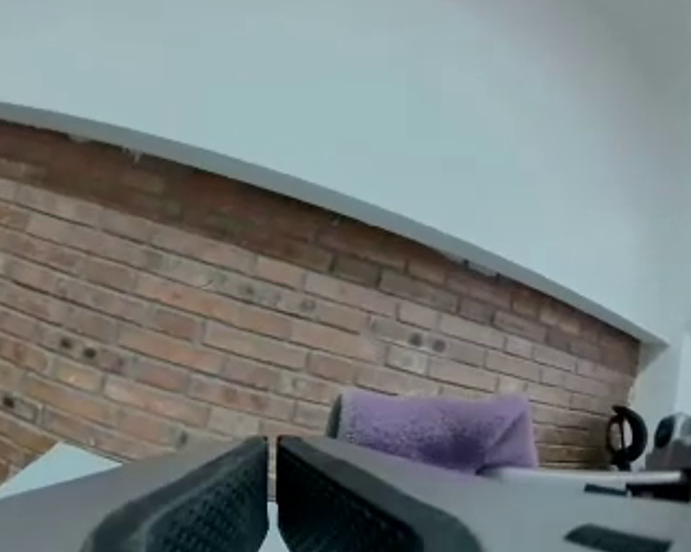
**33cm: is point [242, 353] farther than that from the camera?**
yep

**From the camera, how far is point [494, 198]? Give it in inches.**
~31.3in

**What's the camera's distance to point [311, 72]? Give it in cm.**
~66.0cm

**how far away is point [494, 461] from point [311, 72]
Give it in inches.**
~29.7in

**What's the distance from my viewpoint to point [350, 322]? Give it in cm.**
~76.5cm

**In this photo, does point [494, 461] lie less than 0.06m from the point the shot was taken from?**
nope

